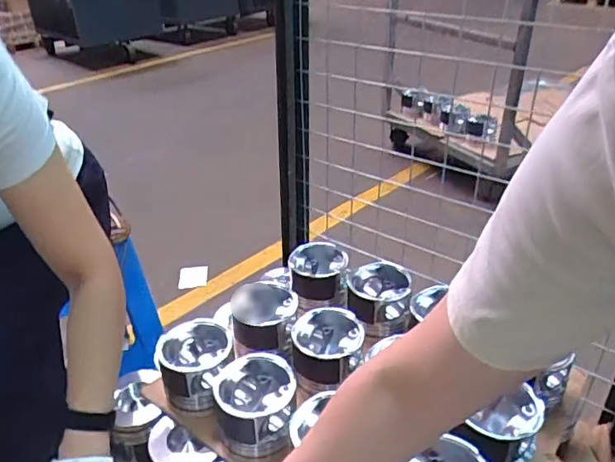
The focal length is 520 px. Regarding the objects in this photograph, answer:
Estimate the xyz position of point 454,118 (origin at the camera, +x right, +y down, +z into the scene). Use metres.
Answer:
(0.515, -0.395, 1.824)

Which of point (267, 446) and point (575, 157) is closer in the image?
point (575, 157)

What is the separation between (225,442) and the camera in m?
0.735

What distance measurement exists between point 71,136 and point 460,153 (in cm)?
133.0

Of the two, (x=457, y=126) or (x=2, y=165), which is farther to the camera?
(x=457, y=126)

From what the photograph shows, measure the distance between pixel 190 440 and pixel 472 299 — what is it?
58.7 cm

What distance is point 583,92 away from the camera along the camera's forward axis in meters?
0.247

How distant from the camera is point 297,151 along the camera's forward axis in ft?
3.349

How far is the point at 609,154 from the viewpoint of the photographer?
23.1 centimetres

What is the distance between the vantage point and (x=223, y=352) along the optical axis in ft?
2.554

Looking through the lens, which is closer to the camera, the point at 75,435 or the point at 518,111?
the point at 75,435

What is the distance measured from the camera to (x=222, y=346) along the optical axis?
827 millimetres

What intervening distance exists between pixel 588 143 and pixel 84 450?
61.4 cm

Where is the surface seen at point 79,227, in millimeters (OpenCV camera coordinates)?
(-281, -4, 637)

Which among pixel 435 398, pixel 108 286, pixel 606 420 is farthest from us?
pixel 606 420

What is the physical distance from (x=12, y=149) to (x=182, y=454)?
474 millimetres

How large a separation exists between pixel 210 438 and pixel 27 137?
485 millimetres

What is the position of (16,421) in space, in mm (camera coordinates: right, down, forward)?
(-398, 261, 710)

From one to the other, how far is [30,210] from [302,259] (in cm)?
51.4

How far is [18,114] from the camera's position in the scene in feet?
1.721

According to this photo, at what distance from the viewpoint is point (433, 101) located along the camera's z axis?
1898mm

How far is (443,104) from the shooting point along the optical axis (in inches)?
73.61

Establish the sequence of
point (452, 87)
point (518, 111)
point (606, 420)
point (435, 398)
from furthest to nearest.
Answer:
point (452, 87) → point (518, 111) → point (606, 420) → point (435, 398)
